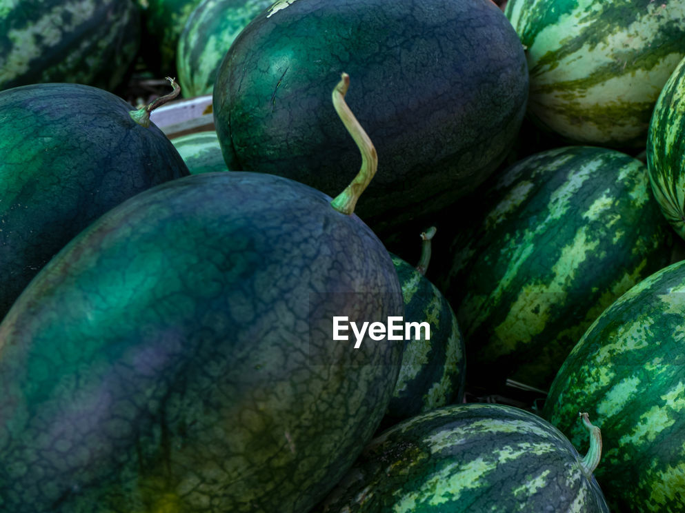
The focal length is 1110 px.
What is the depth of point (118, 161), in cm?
79.4
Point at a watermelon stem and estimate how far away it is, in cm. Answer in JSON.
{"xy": [363, 147], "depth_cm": 68.5}
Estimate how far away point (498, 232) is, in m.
1.018
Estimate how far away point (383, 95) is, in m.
0.841
